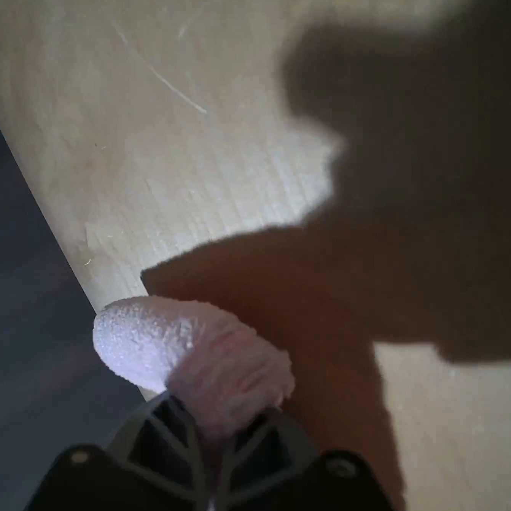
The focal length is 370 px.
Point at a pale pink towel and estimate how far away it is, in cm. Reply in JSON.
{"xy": [191, 349], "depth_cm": 11.4}
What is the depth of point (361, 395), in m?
0.130
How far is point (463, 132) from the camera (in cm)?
6.6
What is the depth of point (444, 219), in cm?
7.8
